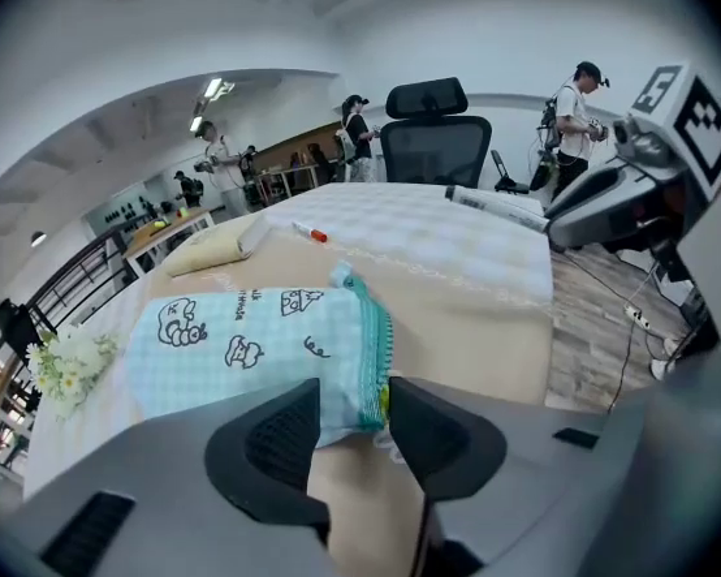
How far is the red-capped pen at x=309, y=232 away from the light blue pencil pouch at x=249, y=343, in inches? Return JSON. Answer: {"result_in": 12.4}
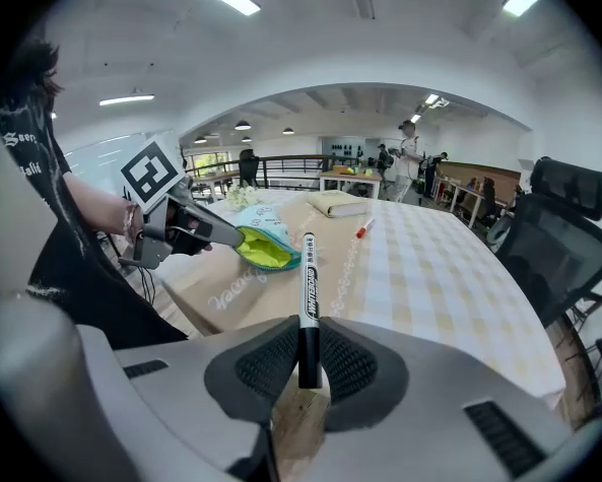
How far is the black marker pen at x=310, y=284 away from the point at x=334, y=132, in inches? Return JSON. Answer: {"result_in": 216.3}
